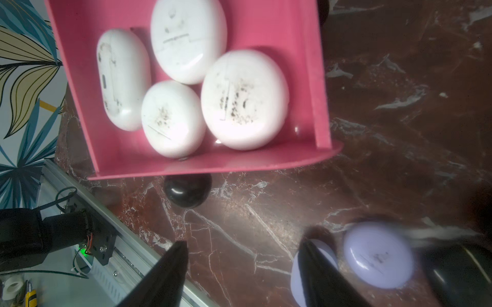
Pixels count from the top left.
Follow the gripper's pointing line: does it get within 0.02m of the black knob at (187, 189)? Nope
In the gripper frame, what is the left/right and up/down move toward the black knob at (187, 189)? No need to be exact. Move 0.03m to the left and 0.02m up.
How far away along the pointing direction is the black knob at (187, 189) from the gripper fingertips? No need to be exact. The black knob at (187, 189): 0.02m.
